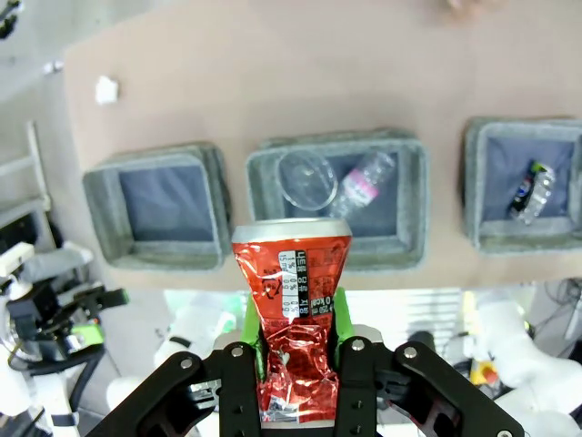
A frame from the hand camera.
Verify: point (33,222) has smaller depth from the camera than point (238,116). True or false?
False
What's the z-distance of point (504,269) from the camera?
58.9 centimeters.
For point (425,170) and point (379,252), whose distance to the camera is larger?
I think point (379,252).
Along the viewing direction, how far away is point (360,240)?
Looks like 61.2 centimeters.
